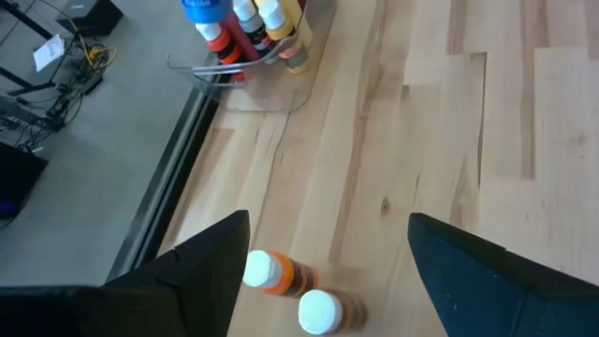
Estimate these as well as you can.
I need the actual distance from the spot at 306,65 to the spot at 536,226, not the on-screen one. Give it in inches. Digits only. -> 12.7
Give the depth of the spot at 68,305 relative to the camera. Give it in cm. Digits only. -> 3.6
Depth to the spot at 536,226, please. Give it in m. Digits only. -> 0.255
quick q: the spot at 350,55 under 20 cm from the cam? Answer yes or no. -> No.
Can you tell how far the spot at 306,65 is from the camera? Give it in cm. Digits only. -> 42.5
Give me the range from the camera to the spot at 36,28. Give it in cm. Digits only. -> 253.6
